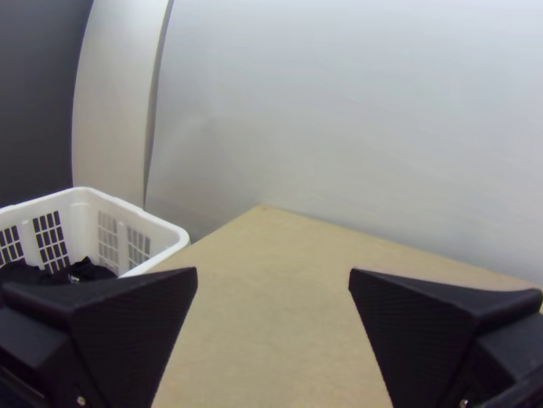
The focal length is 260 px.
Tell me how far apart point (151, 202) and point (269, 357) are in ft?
2.313

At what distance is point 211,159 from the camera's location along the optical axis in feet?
2.144

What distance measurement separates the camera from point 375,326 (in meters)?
0.082

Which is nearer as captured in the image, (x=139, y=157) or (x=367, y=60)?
(x=367, y=60)

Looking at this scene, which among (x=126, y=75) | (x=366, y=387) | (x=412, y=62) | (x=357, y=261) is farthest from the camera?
(x=126, y=75)

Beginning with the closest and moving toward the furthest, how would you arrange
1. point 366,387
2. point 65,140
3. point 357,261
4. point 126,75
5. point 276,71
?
1. point 366,387
2. point 357,261
3. point 276,71
4. point 126,75
5. point 65,140

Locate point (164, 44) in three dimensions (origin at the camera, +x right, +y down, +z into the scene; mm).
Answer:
(-309, -463, 609)

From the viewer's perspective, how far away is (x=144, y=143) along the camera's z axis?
2.349 feet

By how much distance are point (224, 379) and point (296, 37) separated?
0.618m

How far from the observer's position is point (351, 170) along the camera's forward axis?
0.543 meters

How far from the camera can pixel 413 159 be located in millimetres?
488

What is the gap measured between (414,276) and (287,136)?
392 millimetres

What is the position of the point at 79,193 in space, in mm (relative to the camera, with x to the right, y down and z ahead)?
(-478, -30, 521)

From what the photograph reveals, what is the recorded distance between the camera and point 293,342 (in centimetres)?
23.1

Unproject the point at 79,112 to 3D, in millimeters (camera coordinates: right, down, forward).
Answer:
(-796, -385, 816)

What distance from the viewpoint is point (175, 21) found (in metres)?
0.577

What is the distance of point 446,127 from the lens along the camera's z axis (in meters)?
0.442

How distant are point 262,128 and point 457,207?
484mm

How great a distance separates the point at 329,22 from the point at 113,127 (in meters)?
0.744

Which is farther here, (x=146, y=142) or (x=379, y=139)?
(x=146, y=142)

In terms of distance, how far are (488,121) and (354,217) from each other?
39.0 centimetres

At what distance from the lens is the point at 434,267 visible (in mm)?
382

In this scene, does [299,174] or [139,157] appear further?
[139,157]
